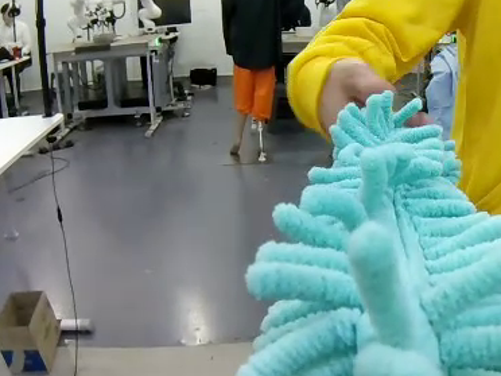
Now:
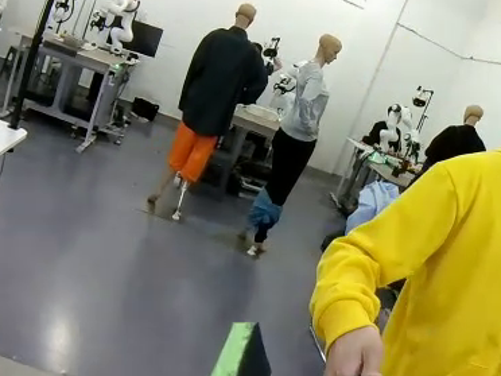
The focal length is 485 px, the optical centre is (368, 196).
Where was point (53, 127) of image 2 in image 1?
[117, 125]
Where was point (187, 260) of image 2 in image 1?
[284, 194]
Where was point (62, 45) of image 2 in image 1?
[94, 44]
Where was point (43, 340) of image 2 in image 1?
[154, 316]
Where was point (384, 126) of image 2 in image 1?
hidden
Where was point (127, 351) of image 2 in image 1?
[242, 298]
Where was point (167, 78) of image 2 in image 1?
[215, 42]
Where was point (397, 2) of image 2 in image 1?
out of view
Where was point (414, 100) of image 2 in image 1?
out of view
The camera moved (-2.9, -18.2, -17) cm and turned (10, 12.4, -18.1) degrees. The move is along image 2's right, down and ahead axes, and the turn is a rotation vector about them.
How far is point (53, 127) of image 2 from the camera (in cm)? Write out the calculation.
Match in image 1: (117, 125)
Lens distortion: too large to triangulate
Estimated depth ≈ 378.7 cm
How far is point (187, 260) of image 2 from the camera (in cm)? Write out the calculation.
Match in image 1: (284, 194)
Lens distortion: too large to triangulate
Estimated depth ≈ 285.3 cm
